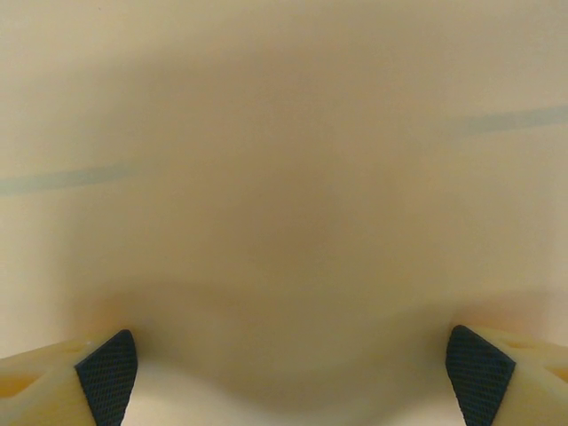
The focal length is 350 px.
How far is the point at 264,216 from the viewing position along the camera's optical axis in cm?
8.8

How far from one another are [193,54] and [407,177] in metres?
0.059

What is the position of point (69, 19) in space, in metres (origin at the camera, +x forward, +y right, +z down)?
(0.082, -0.051, -0.047)

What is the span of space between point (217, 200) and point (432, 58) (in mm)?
61

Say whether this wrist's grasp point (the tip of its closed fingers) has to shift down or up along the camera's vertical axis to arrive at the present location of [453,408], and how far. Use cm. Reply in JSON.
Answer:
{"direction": "down", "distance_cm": 1.8}

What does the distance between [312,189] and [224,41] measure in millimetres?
41

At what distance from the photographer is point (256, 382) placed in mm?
95

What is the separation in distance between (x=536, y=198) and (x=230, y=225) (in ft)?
0.250

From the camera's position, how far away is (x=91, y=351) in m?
0.076

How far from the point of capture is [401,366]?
0.093 metres

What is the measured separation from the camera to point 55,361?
0.237 feet

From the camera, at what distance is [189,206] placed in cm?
8.8

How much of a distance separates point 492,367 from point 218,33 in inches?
3.79

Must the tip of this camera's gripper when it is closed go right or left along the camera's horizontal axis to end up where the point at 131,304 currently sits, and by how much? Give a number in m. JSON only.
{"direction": "left", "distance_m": 0.042}

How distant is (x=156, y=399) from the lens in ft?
0.316

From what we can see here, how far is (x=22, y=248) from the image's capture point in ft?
0.298

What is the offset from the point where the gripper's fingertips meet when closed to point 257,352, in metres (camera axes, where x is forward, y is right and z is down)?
(0.000, -0.009, 0.002)

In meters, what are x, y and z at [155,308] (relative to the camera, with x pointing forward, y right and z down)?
(0.092, -0.034, 0.024)

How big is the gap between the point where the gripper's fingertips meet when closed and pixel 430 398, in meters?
0.040

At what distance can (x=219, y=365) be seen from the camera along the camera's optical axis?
94 mm

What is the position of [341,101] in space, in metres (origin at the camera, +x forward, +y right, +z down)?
(0.083, 0.014, -0.027)

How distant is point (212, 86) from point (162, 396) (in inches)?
3.28
